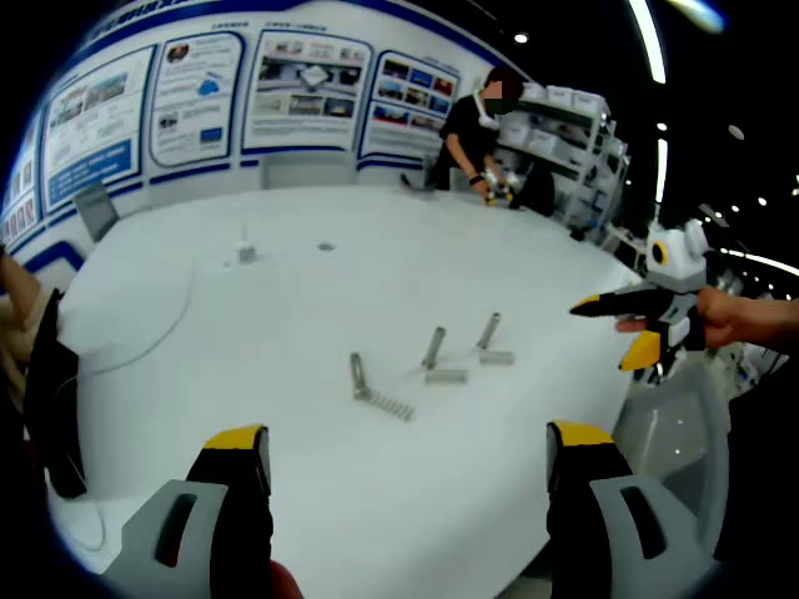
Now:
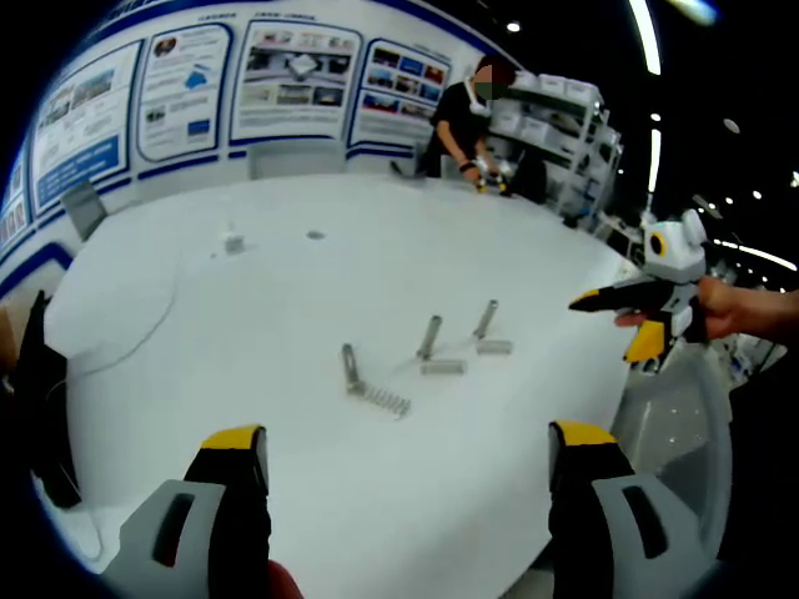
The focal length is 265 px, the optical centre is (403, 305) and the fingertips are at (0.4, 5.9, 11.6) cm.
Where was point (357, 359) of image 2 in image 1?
[364, 367]
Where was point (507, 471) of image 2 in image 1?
[508, 475]
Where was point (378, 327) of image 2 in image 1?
[385, 337]
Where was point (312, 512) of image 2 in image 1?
[316, 511]
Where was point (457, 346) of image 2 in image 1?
[461, 356]
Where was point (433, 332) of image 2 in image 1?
[437, 343]
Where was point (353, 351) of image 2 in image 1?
[361, 359]
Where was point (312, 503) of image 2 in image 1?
[316, 503]
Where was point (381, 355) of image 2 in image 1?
[387, 363]
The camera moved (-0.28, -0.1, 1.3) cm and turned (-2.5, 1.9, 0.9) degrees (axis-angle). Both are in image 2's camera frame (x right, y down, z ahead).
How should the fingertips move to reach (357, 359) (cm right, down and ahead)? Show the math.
Same point in image 1: (364, 367)
Lens distortion: small
With the camera's turn undone = (364, 367) rotated by (2.5, -1.9, -0.9) degrees = (356, 356)
Parallax in y = 356 - 359 = -3 px, too small to triangulate
Estimated depth ≈ 28.6 cm
Right of the camera ≈ -5.1 cm
Down from the camera ≈ 6.0 cm
From the fingertips = (right, down, depth) - fingertips = (-5.1, 6.0, 28.6) - (0.4, 5.9, 11.6) = (-5.5, 0.1, 17.0) cm
Would closing now pinch that exact spot? no
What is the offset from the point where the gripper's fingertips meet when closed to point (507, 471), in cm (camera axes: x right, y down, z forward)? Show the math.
Same point in image 1: (508, 475)
Lens distortion: too large to triangulate
Estimated depth ≈ 20.5 cm
Right of the camera ≈ 10.0 cm
Down from the camera ≈ 16.0 cm
From the fingertips = (right, down, depth) - fingertips = (10.0, 16.0, 20.5) - (0.4, 5.9, 11.6) = (9.6, 10.1, 8.9) cm
Would closing now pinch that exact spot? no
